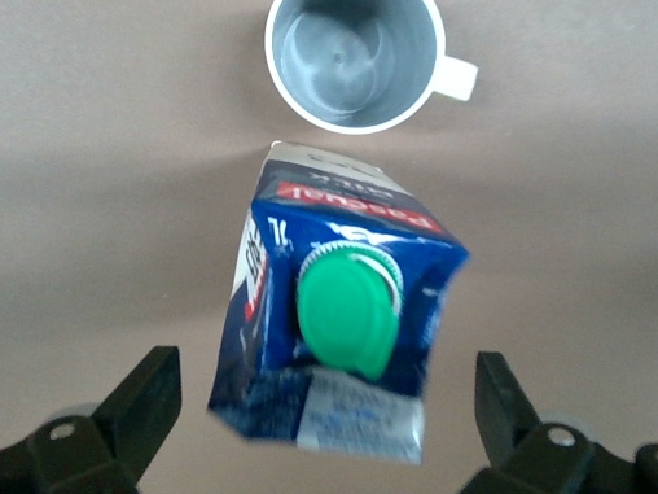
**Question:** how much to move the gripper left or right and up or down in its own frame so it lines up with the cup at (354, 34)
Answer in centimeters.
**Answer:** right by 0.6 centimeters; up by 14.5 centimeters

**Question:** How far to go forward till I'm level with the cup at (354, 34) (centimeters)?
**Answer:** about 16.4 centimeters

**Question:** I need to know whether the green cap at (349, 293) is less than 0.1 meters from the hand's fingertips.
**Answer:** yes

